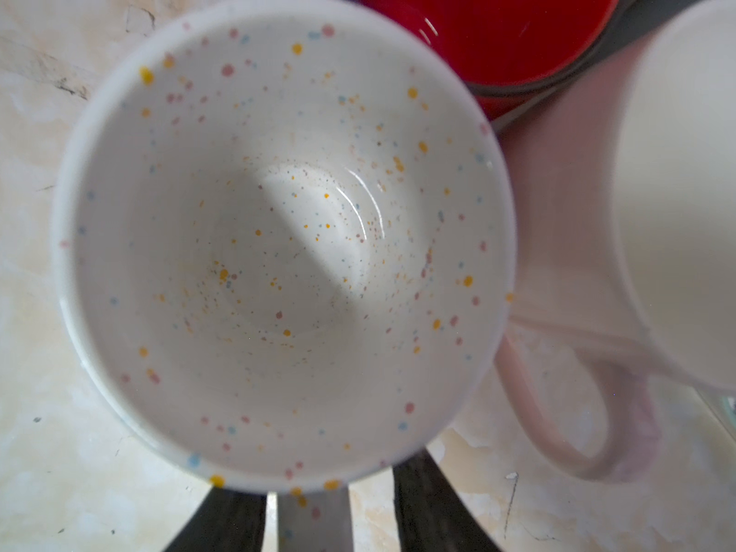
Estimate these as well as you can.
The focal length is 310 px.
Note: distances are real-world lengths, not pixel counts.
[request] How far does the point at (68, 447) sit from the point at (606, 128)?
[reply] As the crow flies, the point at (606, 128) to the point at (68, 447) is 0.215 metres.
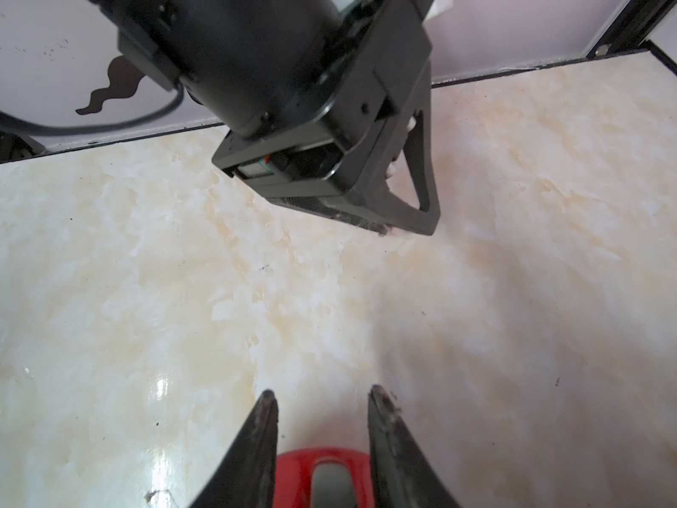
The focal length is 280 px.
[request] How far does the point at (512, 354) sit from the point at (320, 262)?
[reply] As the crow flies, the point at (320, 262) to the point at (512, 354) is 0.143 metres.
